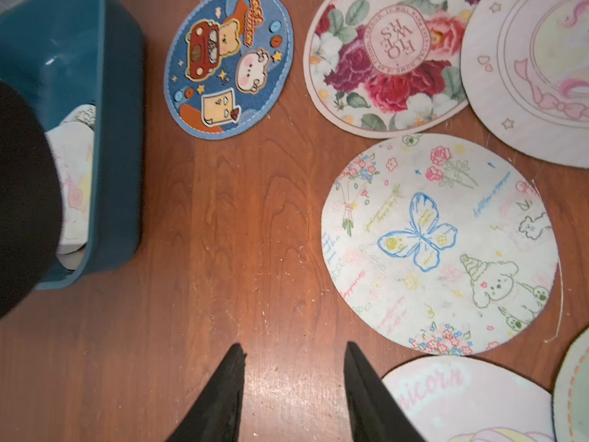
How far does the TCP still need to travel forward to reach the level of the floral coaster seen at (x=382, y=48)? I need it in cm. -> about 22.1 cm
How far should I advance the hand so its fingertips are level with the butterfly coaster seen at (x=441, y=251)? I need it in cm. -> about 11.5 cm
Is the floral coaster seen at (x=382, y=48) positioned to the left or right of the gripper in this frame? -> right
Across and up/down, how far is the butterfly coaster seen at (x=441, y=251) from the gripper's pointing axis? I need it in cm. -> 12.1 cm right, 3.0 cm down
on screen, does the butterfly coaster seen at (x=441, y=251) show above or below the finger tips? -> above
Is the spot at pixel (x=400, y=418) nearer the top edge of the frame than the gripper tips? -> no
